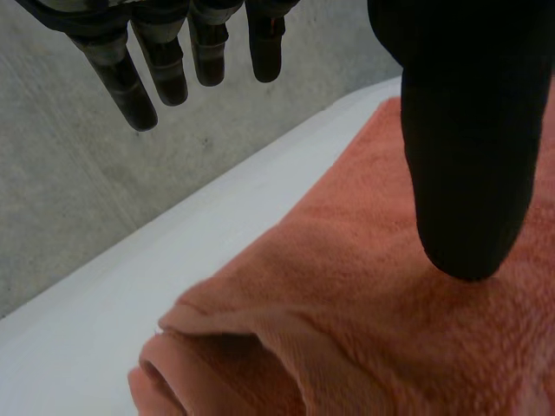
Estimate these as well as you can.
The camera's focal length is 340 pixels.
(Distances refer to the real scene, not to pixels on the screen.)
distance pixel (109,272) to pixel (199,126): 0.356 m
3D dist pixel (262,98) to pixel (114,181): 0.367 m
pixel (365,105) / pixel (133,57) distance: 0.431 m
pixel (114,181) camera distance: 0.600 m
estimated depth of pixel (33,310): 0.462 m
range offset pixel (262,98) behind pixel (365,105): 0.138 m
